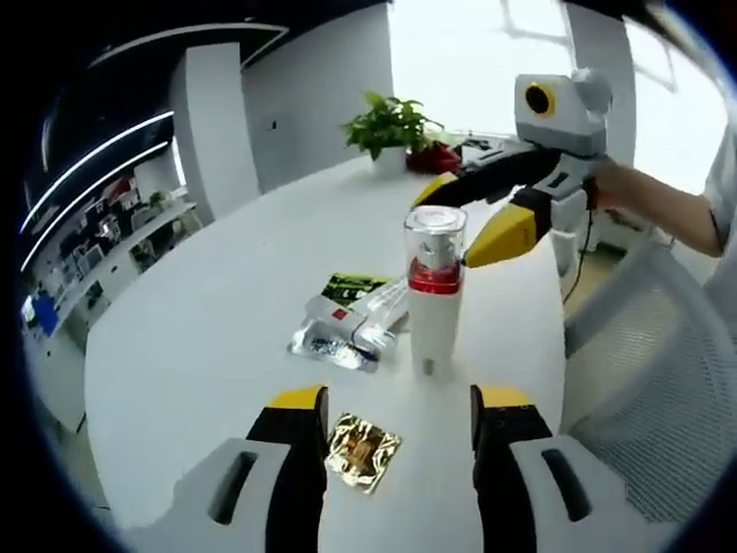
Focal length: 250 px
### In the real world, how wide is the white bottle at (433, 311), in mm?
36 millimetres

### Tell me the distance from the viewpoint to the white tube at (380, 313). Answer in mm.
286 millimetres

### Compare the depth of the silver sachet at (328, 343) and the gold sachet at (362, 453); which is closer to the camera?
The gold sachet

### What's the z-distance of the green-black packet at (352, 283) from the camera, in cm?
36.6 centimetres

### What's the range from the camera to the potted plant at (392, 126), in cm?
75.7 centimetres

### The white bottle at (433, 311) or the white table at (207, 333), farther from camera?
The white table

